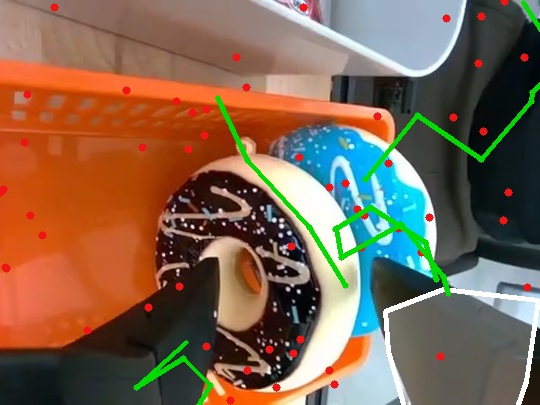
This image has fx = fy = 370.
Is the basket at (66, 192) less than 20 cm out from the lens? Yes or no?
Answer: yes
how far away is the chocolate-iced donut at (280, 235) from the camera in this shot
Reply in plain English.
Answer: Maybe 10.4 cm.
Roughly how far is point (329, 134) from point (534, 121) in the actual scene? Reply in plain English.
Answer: It comes to 47.1 cm.
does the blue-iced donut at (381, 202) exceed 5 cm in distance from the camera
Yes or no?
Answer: yes
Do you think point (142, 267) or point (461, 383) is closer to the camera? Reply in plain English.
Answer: Point (461, 383) is closer.
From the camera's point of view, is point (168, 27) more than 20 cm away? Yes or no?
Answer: no
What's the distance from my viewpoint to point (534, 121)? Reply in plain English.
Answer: It's about 46.6 cm away.
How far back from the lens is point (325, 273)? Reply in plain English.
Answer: Estimated at 10.2 cm.
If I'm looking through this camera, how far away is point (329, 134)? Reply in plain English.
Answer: It's 12.4 cm away.
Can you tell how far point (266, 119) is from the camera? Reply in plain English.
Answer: Its depth is about 12.5 cm.
